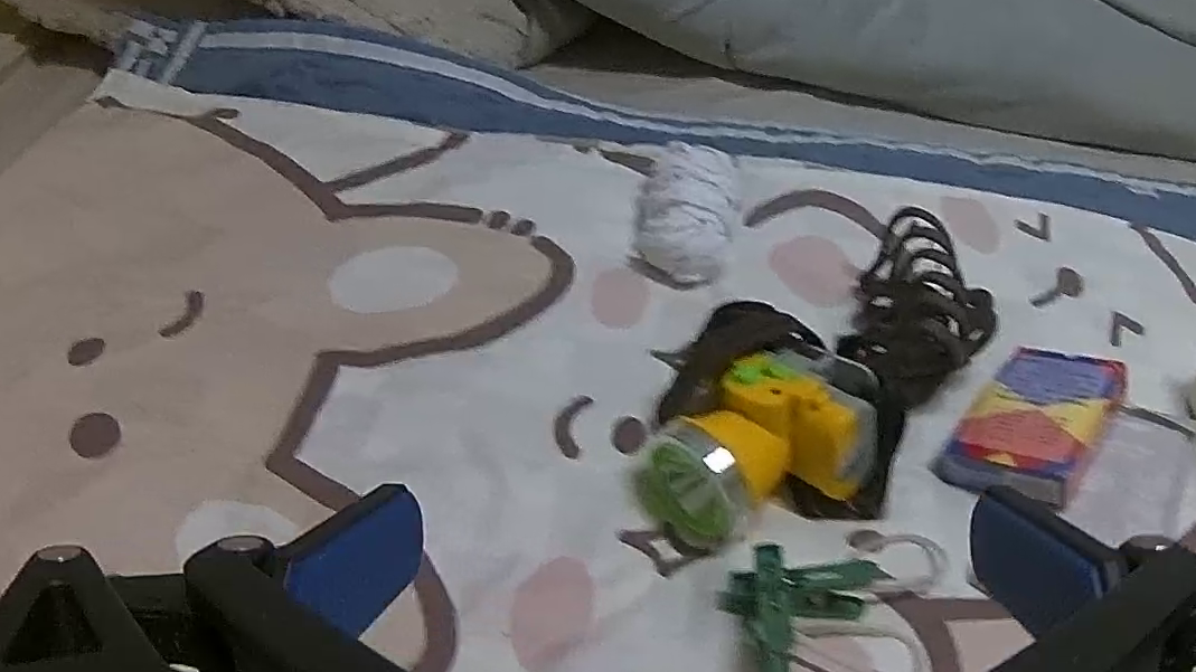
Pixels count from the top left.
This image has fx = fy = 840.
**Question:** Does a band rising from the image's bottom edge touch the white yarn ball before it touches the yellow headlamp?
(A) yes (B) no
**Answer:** (B) no

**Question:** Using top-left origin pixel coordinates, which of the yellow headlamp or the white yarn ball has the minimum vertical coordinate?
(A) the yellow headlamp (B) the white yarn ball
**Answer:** (B) the white yarn ball

